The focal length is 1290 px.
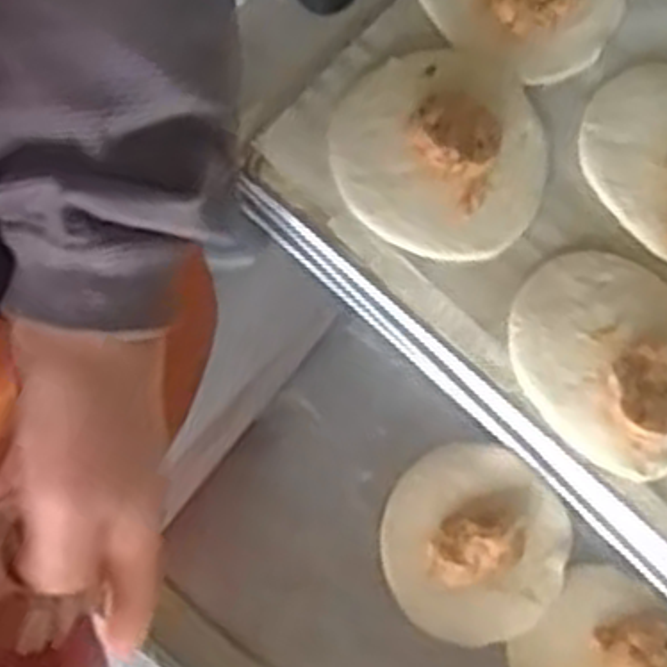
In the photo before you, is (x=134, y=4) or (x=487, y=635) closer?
(x=134, y=4)

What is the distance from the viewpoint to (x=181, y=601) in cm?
66.6

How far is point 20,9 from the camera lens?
0.370 meters

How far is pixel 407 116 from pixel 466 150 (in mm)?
34

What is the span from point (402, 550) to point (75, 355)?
11.47 inches

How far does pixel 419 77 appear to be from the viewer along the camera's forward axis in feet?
1.977

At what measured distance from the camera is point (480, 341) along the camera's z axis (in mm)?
603

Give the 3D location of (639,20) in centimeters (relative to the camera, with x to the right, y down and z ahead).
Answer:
(14.7, -15.0, 61.2)

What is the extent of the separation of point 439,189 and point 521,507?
0.518 feet

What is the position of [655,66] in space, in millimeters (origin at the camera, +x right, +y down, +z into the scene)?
(154, -127, 612)

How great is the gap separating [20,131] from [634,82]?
0.329 m

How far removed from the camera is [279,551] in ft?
2.178

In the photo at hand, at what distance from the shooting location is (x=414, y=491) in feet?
2.135

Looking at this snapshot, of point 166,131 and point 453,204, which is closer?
point 166,131

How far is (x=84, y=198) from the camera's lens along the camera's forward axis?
382mm

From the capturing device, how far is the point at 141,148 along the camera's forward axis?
0.391 m

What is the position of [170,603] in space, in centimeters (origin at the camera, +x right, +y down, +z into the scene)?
(-8.2, 13.4, 66.7)

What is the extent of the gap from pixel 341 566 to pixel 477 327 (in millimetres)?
146

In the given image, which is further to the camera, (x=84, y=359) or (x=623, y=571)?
(x=623, y=571)

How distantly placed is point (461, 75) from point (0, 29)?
285 millimetres

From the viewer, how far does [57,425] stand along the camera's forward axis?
40.8cm
